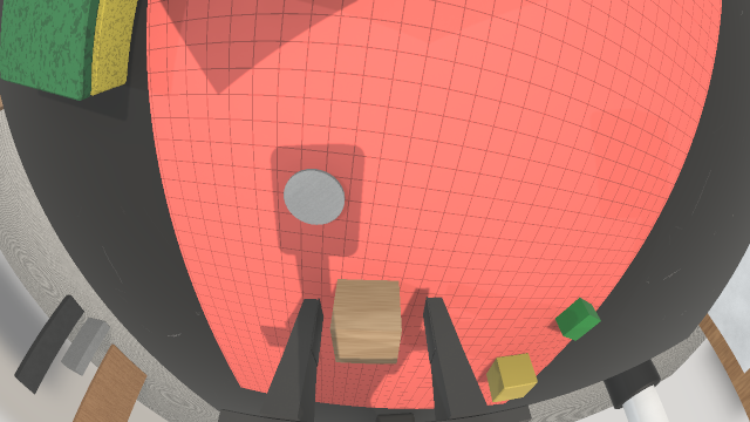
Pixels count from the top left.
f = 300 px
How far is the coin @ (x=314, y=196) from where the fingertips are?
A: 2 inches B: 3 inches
A: 2 inches
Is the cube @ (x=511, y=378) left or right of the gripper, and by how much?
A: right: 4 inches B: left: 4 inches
A: right: 4 inches
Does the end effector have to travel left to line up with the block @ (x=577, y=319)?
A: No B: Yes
A: No
